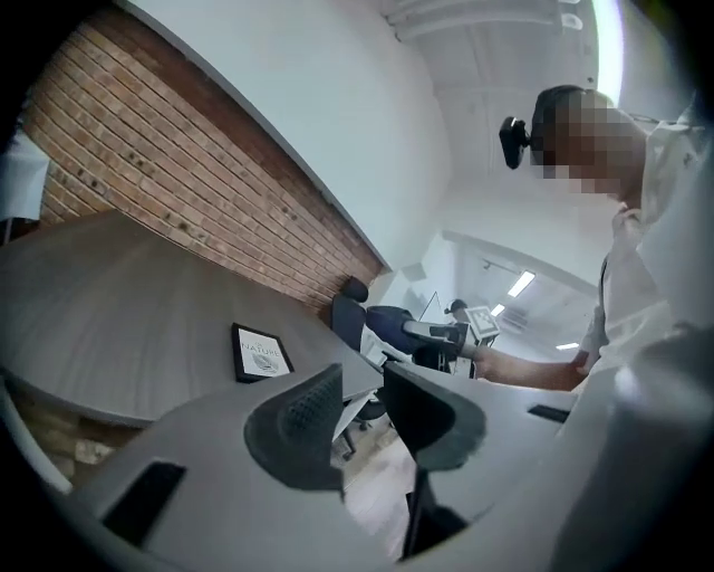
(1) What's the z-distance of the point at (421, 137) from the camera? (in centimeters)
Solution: Around 120.8 centimeters
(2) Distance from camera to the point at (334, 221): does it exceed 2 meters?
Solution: No
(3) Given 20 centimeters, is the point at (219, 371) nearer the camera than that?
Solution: No
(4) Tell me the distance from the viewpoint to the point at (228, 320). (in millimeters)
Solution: Around 403 millimeters
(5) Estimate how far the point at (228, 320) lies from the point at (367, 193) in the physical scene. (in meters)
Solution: Around 1.065 meters
